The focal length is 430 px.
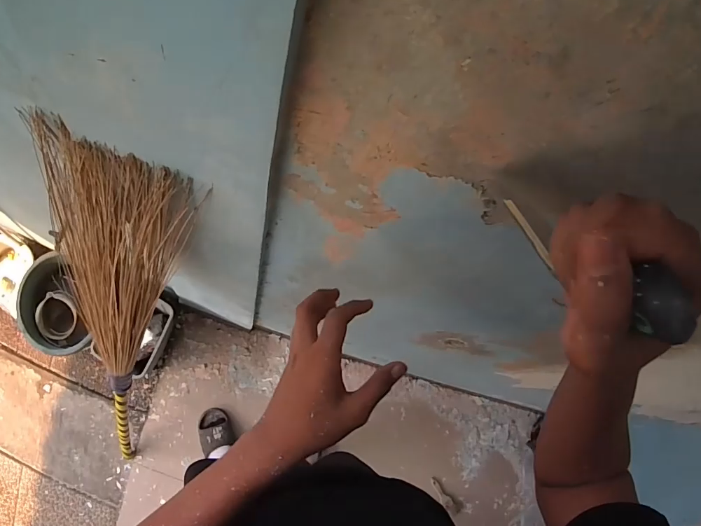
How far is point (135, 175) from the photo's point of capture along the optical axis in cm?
43.3

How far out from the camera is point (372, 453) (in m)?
1.44

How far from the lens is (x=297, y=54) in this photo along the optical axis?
257mm

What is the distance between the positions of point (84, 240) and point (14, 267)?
3.565 ft

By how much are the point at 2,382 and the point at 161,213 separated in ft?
4.26

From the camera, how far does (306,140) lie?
35.1cm

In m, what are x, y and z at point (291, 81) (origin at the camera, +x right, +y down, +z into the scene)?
(-0.040, -0.128, 0.284)

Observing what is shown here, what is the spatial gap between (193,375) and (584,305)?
4.581 feet

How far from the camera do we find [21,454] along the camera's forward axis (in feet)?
3.61

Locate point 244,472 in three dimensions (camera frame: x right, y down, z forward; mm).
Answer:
(-90, 181, 333)

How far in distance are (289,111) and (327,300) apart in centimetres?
19.2

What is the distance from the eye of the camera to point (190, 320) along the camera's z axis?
4.572 feet

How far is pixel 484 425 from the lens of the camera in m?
1.57

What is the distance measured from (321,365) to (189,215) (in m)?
0.25

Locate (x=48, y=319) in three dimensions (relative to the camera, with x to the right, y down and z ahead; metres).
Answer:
(-0.978, 0.185, 1.144)

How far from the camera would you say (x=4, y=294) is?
122.2 cm

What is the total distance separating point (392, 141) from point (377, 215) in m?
0.13

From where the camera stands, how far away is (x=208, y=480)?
1.100 ft
